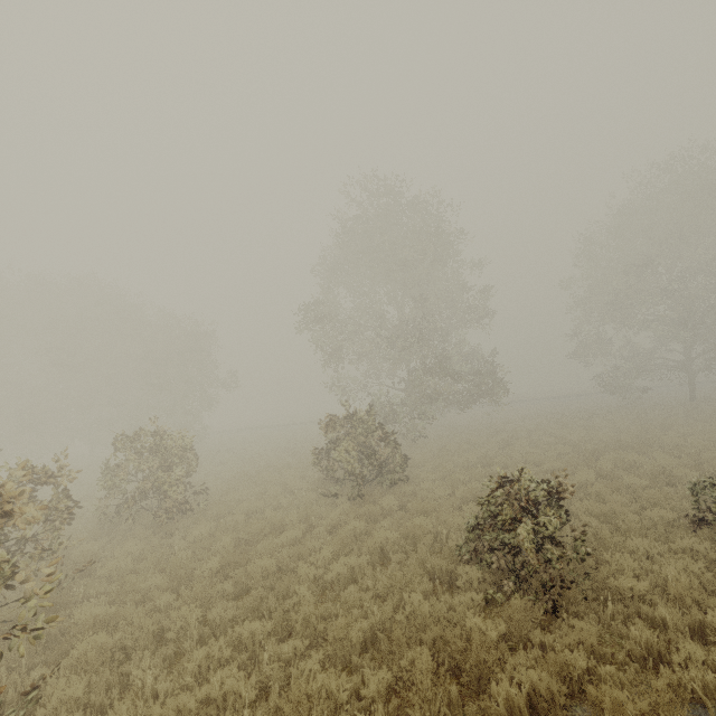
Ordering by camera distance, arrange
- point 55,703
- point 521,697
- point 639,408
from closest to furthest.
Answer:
1. point 521,697
2. point 55,703
3. point 639,408

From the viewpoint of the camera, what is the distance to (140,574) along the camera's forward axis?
27.7 feet

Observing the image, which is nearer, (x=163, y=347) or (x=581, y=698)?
(x=581, y=698)

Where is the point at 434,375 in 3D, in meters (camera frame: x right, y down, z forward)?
(4.33, 0.98, 20.23)

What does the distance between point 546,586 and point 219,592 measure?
6.24 meters

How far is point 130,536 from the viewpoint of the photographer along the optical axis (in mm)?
11367

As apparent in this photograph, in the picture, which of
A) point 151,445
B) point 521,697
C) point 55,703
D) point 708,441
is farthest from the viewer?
point 708,441

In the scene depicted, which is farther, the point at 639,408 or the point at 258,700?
the point at 639,408

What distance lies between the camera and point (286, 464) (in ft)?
63.1

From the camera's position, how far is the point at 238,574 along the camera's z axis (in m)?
7.79

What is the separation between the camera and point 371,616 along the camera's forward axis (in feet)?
19.4

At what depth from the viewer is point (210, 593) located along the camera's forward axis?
7.68 meters

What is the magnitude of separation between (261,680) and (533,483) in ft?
18.1

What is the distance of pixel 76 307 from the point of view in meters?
32.8

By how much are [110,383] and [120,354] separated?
3624mm

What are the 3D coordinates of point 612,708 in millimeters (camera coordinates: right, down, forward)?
(2641, 3639, 3715)

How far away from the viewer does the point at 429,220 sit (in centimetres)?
2341

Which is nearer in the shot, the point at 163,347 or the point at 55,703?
the point at 55,703

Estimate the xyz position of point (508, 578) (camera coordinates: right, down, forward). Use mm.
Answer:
(2918, 4284, 6941)

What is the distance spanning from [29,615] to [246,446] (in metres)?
26.1

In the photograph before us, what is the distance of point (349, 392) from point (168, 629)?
1973 cm

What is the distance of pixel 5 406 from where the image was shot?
3075cm
